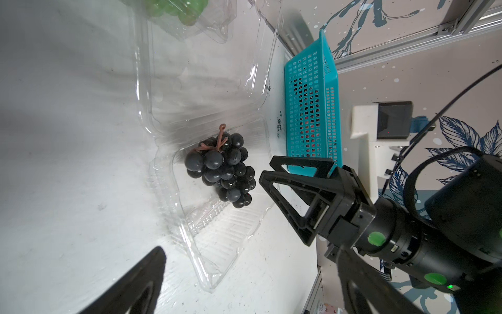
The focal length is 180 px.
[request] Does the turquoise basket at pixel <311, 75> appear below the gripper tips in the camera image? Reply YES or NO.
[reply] NO
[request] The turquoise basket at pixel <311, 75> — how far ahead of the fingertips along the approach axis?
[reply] 38.2 cm
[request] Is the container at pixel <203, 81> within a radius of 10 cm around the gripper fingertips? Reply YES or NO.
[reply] NO
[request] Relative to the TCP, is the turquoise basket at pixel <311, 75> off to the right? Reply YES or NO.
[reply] YES
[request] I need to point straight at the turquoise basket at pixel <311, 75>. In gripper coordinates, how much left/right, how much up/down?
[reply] right: 14.3 cm, up: 5.4 cm
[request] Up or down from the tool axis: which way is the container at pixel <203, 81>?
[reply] up
